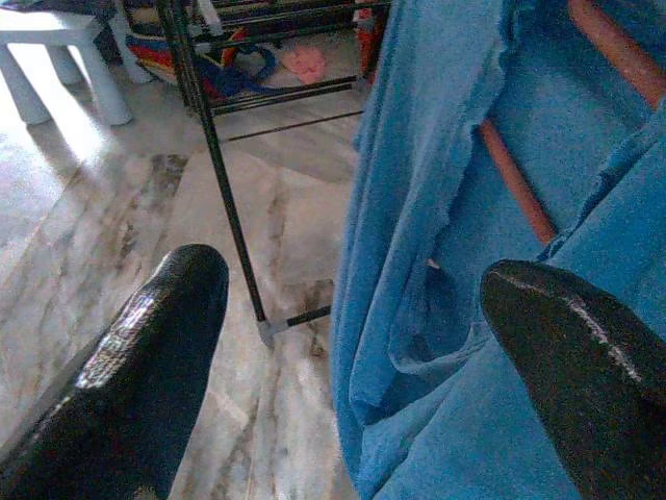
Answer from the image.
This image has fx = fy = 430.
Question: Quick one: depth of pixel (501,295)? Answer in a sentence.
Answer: The estimated depth of pixel (501,295) from the camera is 3.8 inches.

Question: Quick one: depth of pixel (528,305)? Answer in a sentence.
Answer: The estimated depth of pixel (528,305) from the camera is 3.3 inches.

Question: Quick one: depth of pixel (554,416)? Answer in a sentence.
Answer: The estimated depth of pixel (554,416) from the camera is 2.9 inches.

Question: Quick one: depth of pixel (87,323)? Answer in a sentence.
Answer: The estimated depth of pixel (87,323) from the camera is 34.0 inches.

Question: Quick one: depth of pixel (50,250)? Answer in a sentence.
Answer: The estimated depth of pixel (50,250) from the camera is 38.2 inches.

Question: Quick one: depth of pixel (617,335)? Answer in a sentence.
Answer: The estimated depth of pixel (617,335) from the camera is 2.5 inches.

